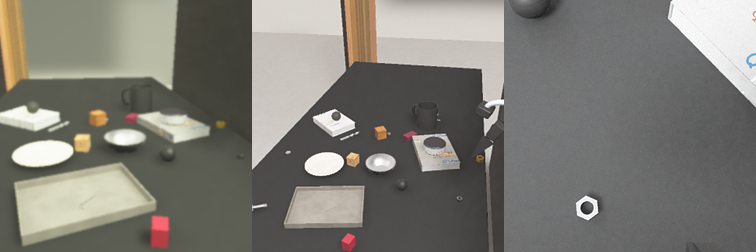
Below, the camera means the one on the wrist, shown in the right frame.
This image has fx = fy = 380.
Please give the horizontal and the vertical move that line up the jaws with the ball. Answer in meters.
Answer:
0.048 meters left, 0.094 meters up.
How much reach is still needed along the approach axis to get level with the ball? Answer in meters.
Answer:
About 0.237 meters.
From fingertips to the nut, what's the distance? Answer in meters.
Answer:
About 0.186 meters.
